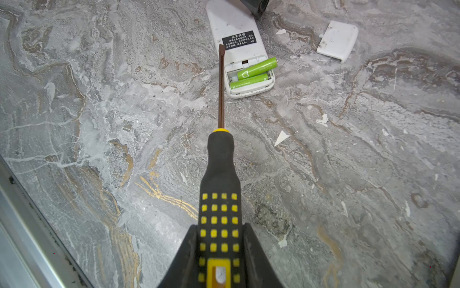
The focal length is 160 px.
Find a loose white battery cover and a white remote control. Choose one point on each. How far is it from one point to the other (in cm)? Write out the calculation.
Loose white battery cover: pixel (337, 41), depth ~ 18.9 cm
White remote control: pixel (236, 35), depth ~ 19.3 cm
Offset in the image plane ~ 11.9 cm
Depth offset = 19.3 - 18.9 = 0.4 cm
Straight-line distance = sqrt(offset in the image plane**2 + depth offset**2) = sqrt(11.9**2 + 0.4**2) = 11.9 cm
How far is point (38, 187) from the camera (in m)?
0.18
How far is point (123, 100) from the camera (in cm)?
19.9
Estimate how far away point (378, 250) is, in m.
0.14
